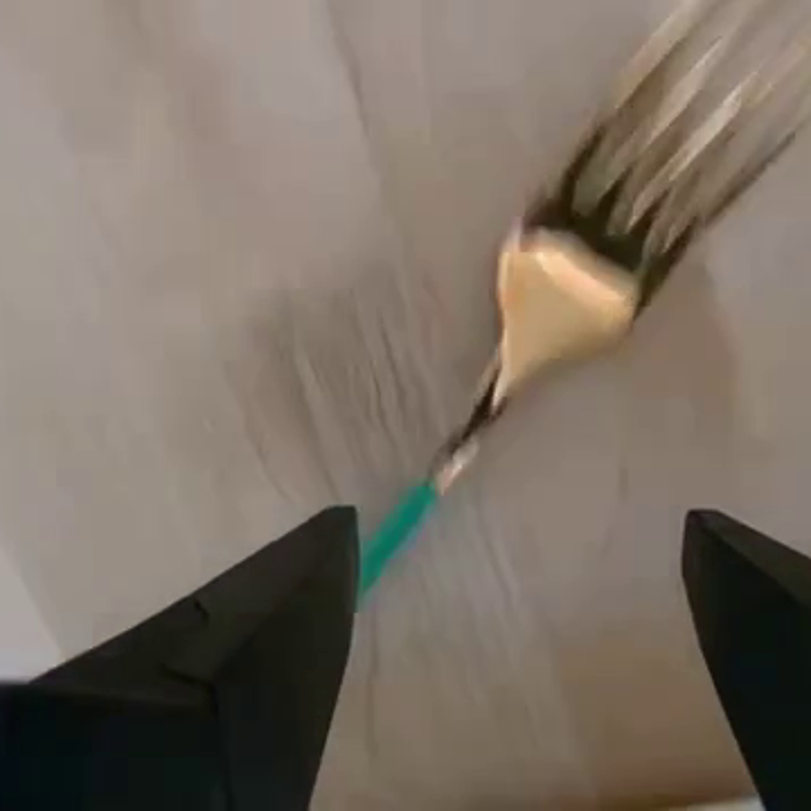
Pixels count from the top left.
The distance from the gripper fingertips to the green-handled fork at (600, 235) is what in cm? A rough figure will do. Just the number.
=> 5
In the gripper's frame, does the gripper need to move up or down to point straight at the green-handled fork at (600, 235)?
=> up
